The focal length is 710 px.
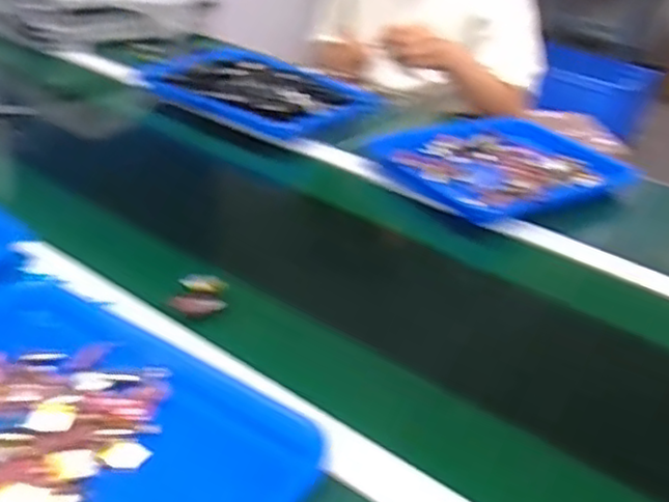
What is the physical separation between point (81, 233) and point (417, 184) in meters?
0.78

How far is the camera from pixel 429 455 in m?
1.14

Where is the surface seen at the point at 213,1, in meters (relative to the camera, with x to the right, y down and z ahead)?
(-0.230, -0.474, 1.354)

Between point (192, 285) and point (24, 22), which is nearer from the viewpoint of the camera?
point (192, 285)

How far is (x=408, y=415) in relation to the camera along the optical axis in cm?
118.4

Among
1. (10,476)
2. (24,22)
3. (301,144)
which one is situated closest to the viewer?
(10,476)

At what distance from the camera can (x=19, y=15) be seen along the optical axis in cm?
117.4

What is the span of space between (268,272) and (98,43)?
1.760ft

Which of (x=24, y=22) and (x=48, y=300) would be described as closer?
(x=48, y=300)

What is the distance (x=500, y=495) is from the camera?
106.9cm

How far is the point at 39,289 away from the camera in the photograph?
2.036ft

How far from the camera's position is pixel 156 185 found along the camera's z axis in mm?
1420

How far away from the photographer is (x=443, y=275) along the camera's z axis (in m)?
1.30

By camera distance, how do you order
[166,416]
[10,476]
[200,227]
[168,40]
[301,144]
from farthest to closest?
[200,227] → [168,40] → [301,144] → [166,416] → [10,476]

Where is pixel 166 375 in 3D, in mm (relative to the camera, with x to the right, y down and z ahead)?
(-128, 96, 547)

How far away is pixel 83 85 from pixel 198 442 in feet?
3.17

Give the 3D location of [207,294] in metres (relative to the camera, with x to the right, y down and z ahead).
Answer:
(-0.117, 0.040, 0.659)

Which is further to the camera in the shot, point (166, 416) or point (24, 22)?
point (24, 22)

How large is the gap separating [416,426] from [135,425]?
0.75 metres

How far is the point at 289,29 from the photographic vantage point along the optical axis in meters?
2.28

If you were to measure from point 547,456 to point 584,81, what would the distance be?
187.4 centimetres

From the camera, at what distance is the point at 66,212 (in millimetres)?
1384

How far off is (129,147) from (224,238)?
0.26 meters
